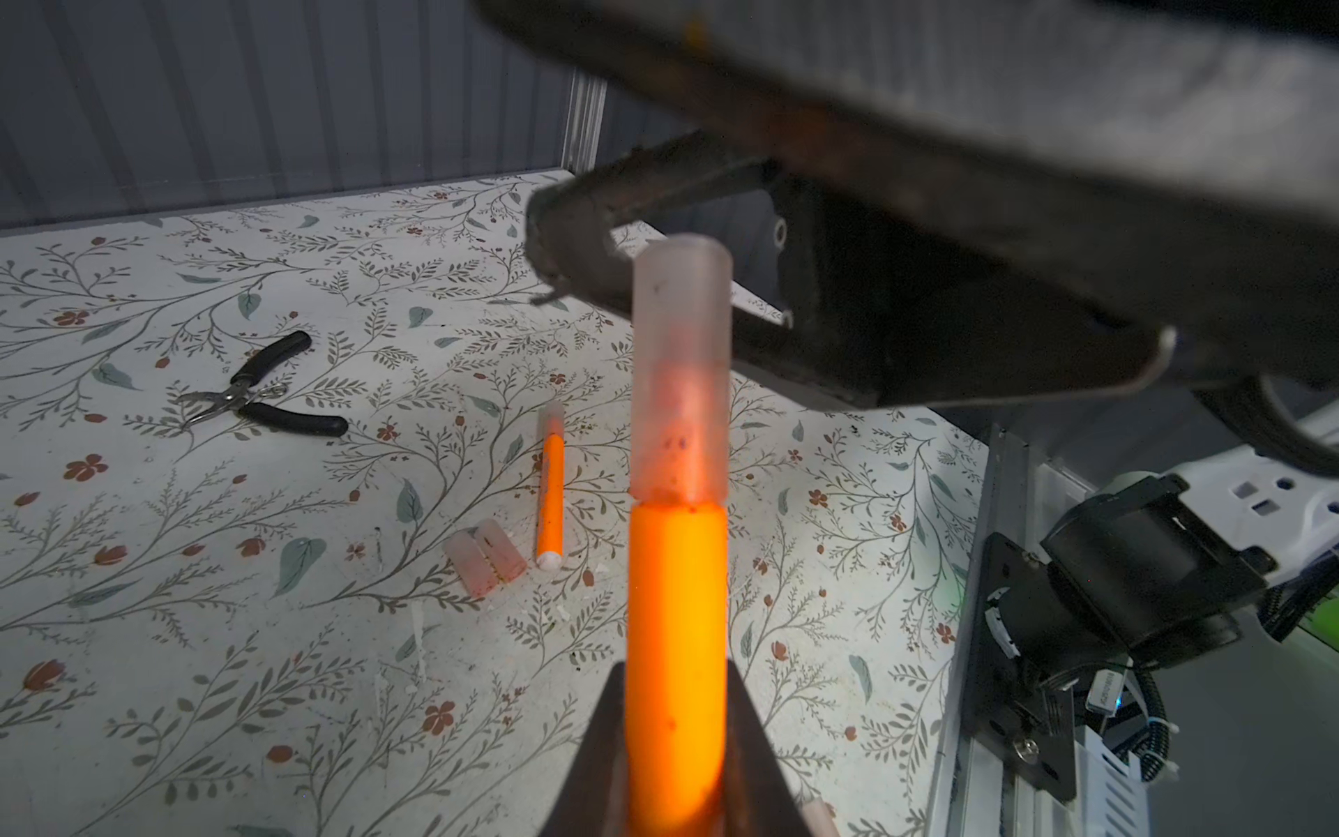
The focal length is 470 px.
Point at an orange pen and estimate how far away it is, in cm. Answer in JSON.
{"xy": [657, 716], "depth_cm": 6.2}
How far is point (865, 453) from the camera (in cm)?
47.8
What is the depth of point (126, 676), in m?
0.207
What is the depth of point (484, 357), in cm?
40.8
